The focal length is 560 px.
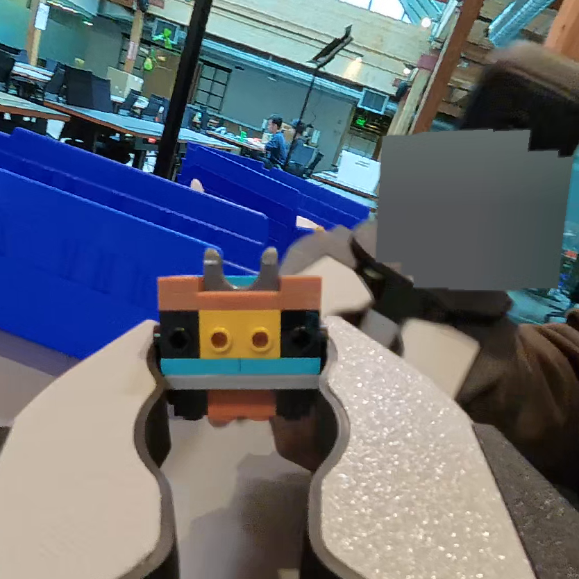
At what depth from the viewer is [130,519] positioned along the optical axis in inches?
2.80

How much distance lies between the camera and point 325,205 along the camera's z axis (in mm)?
1075

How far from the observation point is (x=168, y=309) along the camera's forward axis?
11.0 cm

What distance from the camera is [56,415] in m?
0.090

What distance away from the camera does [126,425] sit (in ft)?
0.290

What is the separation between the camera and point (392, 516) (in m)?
0.074

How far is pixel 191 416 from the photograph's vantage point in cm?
11.8

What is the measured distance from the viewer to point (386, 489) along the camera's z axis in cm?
7.9

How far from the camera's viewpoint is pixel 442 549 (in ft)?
0.229
